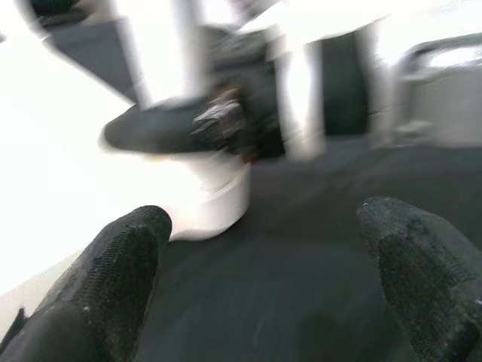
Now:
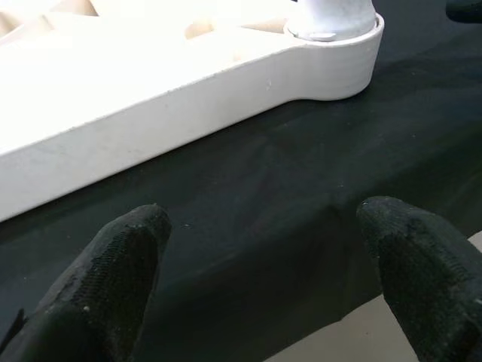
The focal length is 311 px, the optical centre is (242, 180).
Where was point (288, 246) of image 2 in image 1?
out of view
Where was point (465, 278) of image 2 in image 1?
on the gripper
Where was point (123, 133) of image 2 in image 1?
out of view
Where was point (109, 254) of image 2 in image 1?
on the gripper
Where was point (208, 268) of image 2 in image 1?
out of view
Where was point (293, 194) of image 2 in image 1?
out of view
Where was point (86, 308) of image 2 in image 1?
on the gripper
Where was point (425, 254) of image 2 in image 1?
on the gripper
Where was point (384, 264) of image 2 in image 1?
on the gripper
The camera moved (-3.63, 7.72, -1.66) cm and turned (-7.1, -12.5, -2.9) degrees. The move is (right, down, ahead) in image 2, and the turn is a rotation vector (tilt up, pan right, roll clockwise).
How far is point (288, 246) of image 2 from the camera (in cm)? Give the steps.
Same point in image 1: out of view, so can't triangulate
Depth by eye ≈ 17.3 cm
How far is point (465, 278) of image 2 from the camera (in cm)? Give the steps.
Same point in image 1: it moves with the camera, so can't triangulate
Depth by eye ≈ 6.0 cm
